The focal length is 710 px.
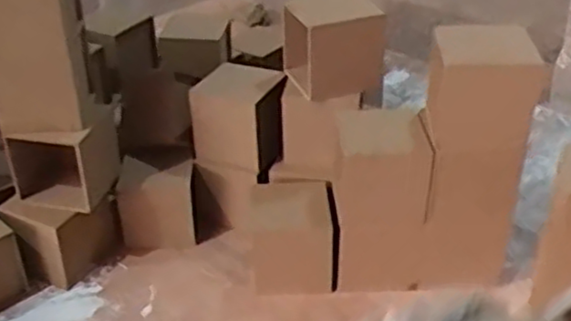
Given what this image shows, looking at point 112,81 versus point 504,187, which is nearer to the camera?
point 504,187

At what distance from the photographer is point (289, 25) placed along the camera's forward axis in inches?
39.70

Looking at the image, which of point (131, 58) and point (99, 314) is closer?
point (99, 314)

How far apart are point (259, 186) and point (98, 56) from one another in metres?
0.409

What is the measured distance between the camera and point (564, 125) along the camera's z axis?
1301 millimetres

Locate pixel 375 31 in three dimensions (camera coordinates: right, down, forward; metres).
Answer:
(0.116, -0.167, 0.936)

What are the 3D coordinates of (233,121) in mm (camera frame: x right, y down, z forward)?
(-74, -56, 1024)

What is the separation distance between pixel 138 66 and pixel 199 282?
1.458 ft

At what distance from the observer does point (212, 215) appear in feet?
3.546

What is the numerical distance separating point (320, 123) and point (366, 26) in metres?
0.156

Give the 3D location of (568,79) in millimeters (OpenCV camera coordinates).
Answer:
(833, -237, 2157)

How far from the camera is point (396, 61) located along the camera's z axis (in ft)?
5.097

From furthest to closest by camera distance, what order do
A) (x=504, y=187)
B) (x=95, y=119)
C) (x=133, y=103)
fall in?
(x=133, y=103), (x=95, y=119), (x=504, y=187)

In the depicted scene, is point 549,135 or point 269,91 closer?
point 269,91

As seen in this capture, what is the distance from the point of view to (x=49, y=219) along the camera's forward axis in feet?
3.285

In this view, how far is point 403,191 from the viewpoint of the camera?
92.8 centimetres

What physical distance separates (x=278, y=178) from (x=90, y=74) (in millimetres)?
315

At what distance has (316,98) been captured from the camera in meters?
0.995

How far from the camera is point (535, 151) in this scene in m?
1.223

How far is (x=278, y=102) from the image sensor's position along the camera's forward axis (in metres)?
1.006

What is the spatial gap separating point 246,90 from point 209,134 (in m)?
0.100

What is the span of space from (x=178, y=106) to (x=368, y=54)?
0.967ft

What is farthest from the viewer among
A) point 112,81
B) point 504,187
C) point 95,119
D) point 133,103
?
point 112,81
